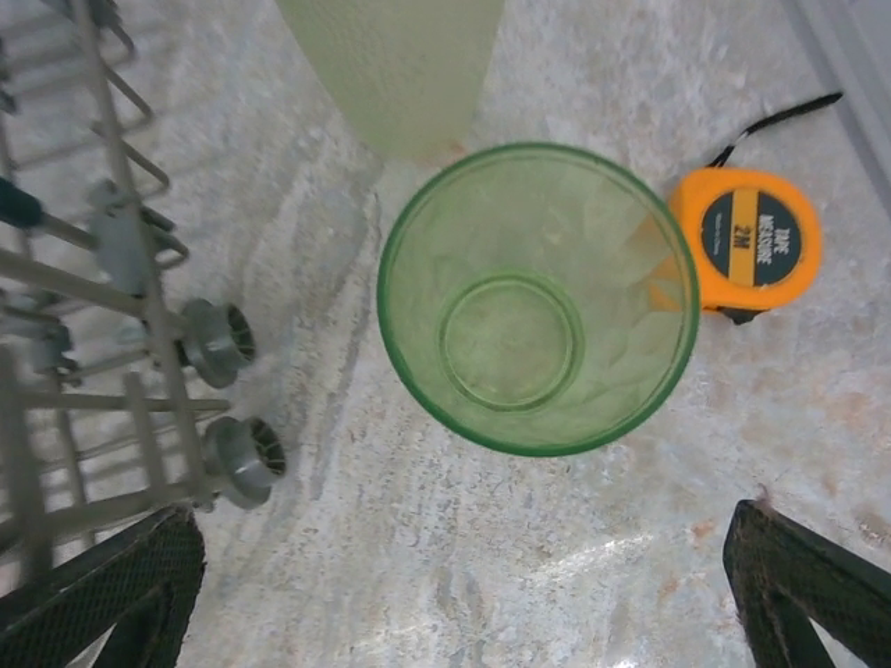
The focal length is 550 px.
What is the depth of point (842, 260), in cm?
23.5
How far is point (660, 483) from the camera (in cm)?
22.0
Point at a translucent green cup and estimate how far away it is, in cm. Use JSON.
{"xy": [539, 288], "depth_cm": 22.9}
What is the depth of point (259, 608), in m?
0.213
